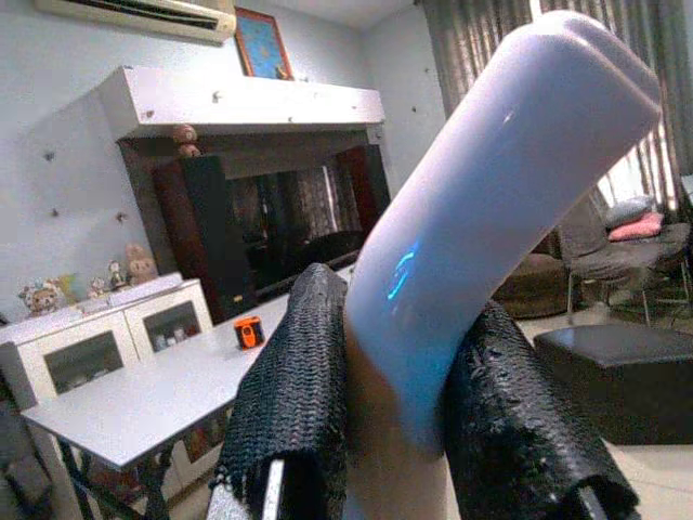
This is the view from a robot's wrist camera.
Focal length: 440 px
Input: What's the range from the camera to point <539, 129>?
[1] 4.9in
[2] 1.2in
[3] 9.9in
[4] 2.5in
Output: [4]
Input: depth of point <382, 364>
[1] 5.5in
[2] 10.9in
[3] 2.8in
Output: [3]
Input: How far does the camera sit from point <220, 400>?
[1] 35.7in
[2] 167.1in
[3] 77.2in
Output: [1]
